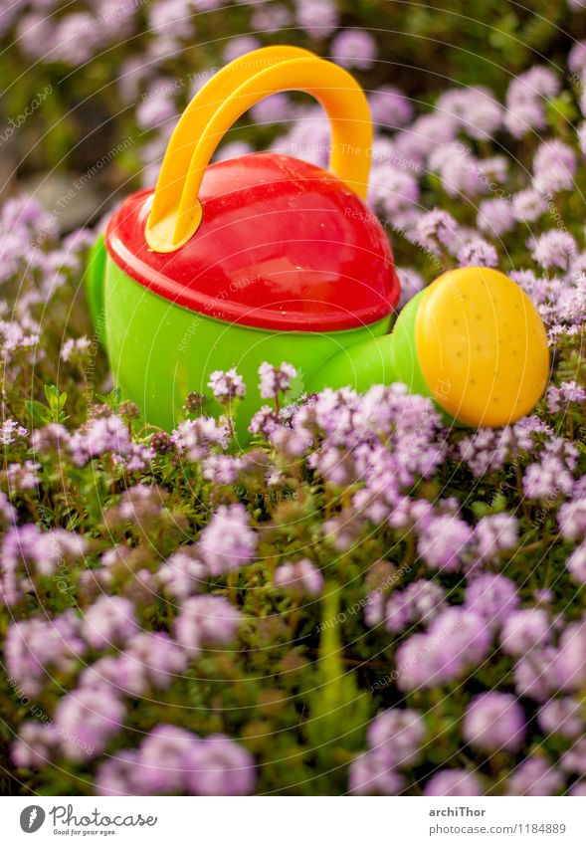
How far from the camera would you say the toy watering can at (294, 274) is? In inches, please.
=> Approximately 21.5 in.
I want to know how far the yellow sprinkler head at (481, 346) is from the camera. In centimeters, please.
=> Depth: 52.9 cm.
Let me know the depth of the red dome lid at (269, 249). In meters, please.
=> Maybe 0.546 m.
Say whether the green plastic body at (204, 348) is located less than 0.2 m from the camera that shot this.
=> No
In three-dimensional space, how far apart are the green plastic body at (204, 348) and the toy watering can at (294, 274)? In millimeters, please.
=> Close to 47 mm.
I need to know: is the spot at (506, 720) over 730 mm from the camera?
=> No
